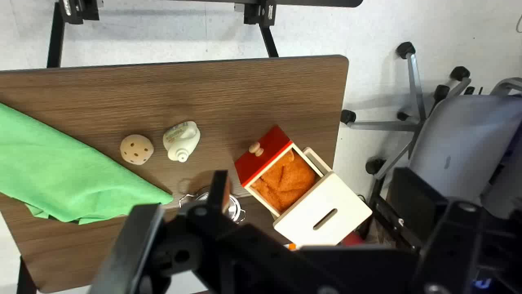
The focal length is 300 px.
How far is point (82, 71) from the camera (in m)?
0.441
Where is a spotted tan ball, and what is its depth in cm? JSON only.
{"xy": [137, 150], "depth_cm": 48.7}
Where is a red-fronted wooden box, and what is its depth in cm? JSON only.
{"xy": [318, 204], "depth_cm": 52.1}
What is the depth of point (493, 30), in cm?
146.7
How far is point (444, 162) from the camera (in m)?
1.001
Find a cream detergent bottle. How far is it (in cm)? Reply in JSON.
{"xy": [182, 140], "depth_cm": 47.7}
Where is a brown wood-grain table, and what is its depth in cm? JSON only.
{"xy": [244, 90], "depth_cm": 52.4}
